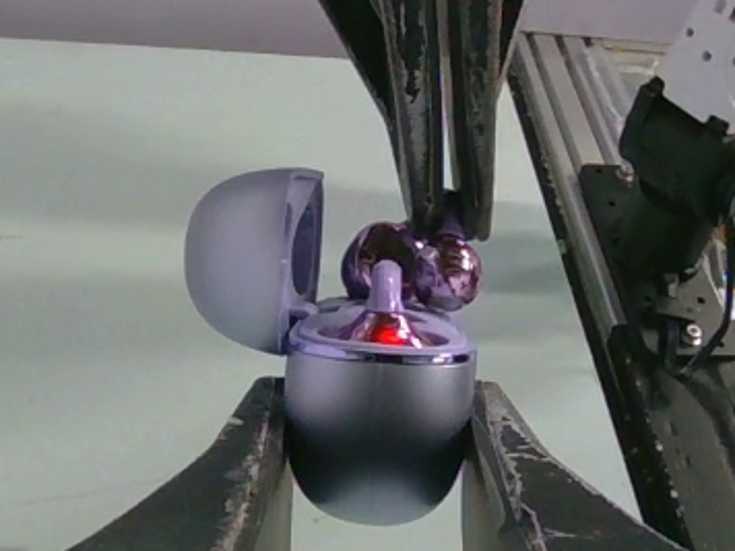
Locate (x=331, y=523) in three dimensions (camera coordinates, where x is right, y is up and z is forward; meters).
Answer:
(-0.003, -0.024, 0.087)

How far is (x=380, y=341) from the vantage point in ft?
0.395

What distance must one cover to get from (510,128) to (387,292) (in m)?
0.656

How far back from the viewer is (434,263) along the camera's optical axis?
5.94 inches

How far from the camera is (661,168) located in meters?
0.569

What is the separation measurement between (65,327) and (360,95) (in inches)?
13.16

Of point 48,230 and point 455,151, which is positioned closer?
point 455,151

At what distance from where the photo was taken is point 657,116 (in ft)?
1.839

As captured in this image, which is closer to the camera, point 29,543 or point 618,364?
point 29,543

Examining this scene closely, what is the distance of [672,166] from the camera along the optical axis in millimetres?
562

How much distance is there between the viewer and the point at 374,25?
0.183 metres

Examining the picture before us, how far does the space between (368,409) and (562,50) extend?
2.623ft

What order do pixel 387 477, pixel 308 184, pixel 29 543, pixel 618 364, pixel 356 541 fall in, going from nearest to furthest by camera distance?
pixel 356 541, pixel 387 477, pixel 308 184, pixel 29 543, pixel 618 364

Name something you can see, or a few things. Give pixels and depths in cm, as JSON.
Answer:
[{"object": "purple charging case", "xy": [378, 434], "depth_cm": 11.8}]

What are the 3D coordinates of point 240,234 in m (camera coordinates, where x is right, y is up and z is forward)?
(-0.018, 0.006, 0.130)

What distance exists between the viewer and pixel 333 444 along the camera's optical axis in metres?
0.111

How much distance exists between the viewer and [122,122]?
27.69 inches

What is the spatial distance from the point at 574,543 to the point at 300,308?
0.061 metres
